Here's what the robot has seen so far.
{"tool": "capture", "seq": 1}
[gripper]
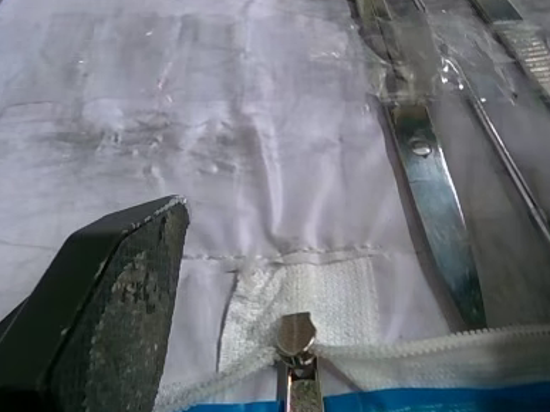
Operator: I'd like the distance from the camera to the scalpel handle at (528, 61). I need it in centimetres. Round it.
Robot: Its depth is about 12 cm.
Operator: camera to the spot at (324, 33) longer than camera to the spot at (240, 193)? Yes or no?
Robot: yes
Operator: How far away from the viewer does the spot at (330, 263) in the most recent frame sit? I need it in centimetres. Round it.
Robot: That's 10 cm.
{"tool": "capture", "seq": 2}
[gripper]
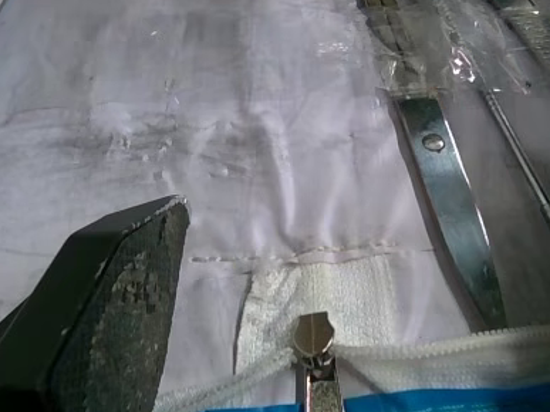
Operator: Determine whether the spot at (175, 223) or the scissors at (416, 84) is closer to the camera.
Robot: That's the spot at (175, 223).
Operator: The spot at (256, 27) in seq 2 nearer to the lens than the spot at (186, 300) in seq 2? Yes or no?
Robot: no
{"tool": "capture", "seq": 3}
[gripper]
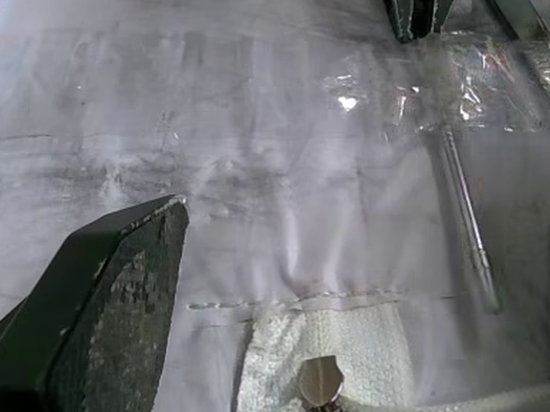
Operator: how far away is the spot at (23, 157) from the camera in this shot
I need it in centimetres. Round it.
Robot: I'd estimate 11 cm.
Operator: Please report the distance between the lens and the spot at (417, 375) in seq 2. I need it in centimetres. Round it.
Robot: Roughly 8 cm from the viewpoint.
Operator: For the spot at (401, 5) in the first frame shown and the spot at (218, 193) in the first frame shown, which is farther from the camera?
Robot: I think the spot at (401, 5) in the first frame shown.
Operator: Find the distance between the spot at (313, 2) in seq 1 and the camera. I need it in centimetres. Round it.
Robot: 14 cm or so.
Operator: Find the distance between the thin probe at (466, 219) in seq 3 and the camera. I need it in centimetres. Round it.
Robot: 10 cm or so.
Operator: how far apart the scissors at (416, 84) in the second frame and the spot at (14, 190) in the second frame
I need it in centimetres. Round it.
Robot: Just about 8 cm.
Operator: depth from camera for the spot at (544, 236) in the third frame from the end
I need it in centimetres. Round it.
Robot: About 10 cm from the camera.
